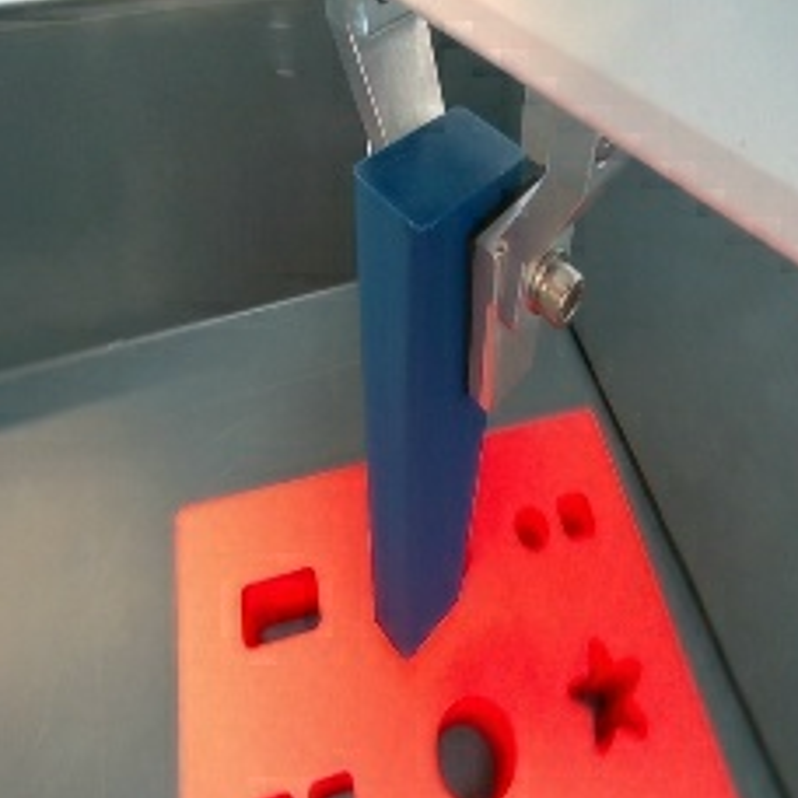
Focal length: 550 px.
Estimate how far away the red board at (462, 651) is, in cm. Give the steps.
Physical span ≈ 23.4 cm
Opposite edges: (180, 651), (680, 651)
Apparent span = 680 − 180 = 500 px
Distance from the camera = focal length × physical span / apparent span = 550 × 23.4 / 500 = 25.7 cm
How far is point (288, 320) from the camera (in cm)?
38.9
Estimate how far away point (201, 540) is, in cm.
26.6
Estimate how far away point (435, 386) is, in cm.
14.1
